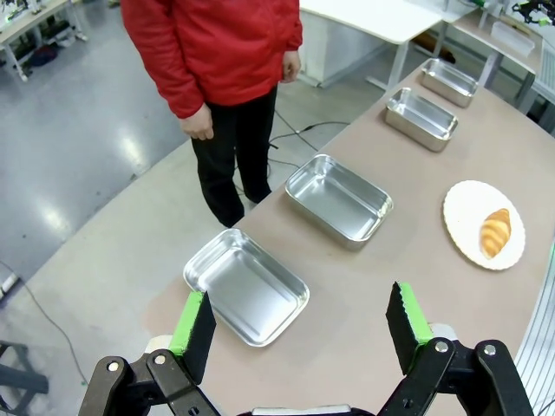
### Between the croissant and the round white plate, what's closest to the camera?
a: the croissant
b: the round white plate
a

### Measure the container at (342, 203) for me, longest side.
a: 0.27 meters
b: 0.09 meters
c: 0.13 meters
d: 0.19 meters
d

